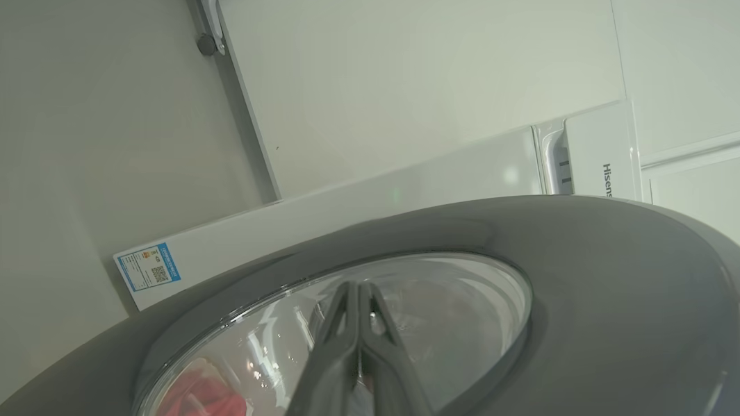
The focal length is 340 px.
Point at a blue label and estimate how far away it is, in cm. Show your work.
Pixel: (147, 266)
Edges: (143, 249), (153, 286)
Size in the image = √((153 - 143)² + (286 - 249)²) = 38 px
Actual size ≈ 6.4 cm
Depth = focal length × actual size / size in the image = 340 × 6.4 / 38 = 57.3 cm
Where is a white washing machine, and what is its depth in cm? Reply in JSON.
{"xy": [394, 189], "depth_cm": 45.5}
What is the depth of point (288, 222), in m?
0.502
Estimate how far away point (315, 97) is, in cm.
100.1
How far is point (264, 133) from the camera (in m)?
1.064
